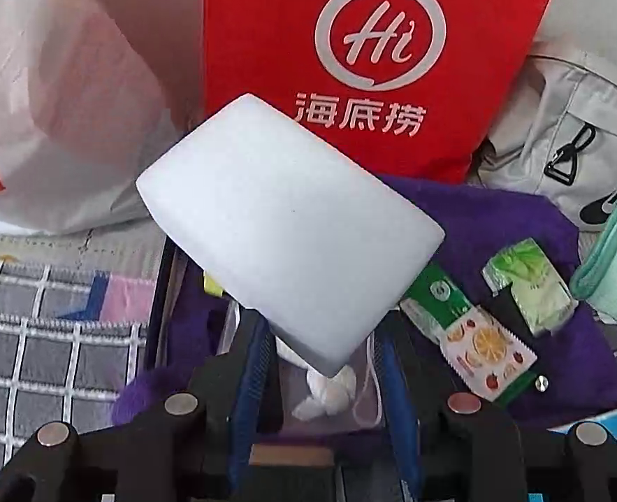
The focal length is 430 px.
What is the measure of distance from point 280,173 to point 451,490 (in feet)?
0.316

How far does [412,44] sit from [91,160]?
8.56 inches

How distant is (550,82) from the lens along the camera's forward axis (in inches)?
11.66

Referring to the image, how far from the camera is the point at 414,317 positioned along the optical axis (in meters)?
0.303

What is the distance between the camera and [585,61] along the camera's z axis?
0.275m

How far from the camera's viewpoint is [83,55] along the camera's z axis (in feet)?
0.637

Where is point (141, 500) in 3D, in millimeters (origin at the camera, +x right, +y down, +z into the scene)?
(-26, 40, 56)

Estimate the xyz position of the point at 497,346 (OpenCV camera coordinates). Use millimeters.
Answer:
(137, 72, 288)

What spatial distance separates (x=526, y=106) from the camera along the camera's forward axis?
329 mm

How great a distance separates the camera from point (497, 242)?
352 millimetres

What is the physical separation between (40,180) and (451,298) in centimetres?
29.9

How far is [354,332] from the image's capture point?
11.5cm

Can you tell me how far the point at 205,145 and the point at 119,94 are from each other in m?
0.150

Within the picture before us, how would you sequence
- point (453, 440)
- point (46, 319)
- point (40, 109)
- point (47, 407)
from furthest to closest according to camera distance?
point (46, 319) → point (47, 407) → point (40, 109) → point (453, 440)

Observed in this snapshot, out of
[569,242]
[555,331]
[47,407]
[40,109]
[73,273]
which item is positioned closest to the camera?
[40,109]

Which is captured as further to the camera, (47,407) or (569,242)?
(569,242)

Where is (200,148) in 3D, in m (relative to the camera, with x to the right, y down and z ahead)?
(-0.034, -0.032, 0.130)

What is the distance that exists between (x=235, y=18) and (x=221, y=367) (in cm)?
21.8

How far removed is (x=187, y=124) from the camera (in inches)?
13.09

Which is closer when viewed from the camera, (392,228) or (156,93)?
(392,228)

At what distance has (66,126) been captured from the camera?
0.664ft

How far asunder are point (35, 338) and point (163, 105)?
18.9 centimetres

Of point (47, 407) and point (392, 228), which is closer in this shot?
point (392, 228)
